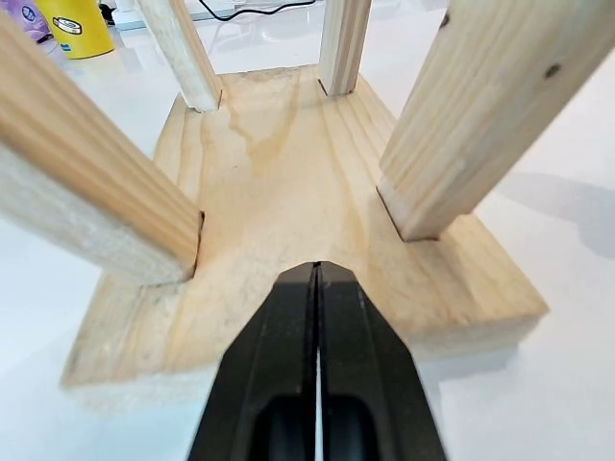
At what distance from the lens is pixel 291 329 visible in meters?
0.064

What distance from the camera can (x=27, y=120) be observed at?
65mm

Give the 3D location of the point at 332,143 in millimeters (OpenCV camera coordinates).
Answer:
(11, -64, 171)

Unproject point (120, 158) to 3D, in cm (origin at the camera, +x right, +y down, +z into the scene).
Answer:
(-6.0, -2.9, 9.1)

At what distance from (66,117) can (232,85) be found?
0.187 m

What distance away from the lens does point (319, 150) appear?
167 mm

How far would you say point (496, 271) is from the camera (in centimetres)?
10.4

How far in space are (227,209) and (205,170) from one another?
38 mm

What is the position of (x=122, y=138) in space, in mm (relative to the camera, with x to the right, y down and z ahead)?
(-63, -37, 96)

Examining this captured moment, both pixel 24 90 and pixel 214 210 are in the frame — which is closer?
pixel 24 90

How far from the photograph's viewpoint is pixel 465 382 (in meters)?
0.103

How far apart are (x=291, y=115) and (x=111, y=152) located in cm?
13.3

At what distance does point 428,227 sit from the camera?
0.356 feet

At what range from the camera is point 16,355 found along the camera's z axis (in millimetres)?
115

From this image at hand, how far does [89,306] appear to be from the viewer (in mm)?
104

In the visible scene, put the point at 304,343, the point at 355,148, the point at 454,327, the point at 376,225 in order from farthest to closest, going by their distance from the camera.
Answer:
the point at 355,148
the point at 376,225
the point at 454,327
the point at 304,343

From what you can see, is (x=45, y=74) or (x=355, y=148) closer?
(x=45, y=74)

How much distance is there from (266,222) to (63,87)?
75mm

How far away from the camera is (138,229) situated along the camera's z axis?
0.289 ft

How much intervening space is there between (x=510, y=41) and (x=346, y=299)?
76 millimetres

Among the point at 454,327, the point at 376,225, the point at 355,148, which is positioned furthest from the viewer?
the point at 355,148

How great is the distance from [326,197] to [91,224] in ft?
0.298

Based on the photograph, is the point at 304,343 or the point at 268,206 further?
the point at 268,206
